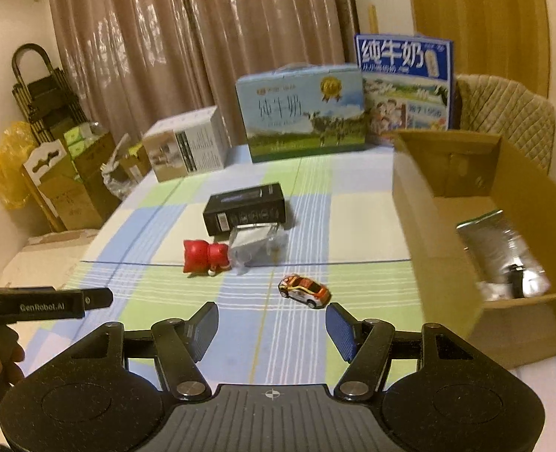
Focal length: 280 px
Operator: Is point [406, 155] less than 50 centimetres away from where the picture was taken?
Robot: Yes.
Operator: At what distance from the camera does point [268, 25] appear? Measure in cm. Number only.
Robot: 123.0
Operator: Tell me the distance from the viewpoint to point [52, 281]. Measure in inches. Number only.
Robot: 34.9
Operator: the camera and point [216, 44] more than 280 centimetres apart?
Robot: No.
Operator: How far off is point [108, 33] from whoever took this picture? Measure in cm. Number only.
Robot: 118.1
